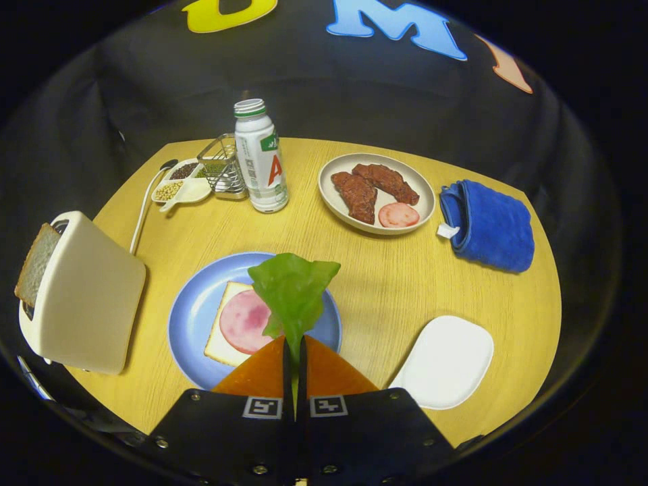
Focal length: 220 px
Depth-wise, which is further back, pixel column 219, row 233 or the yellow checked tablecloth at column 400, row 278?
Yellow checked tablecloth not visible
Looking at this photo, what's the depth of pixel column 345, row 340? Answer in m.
0.238
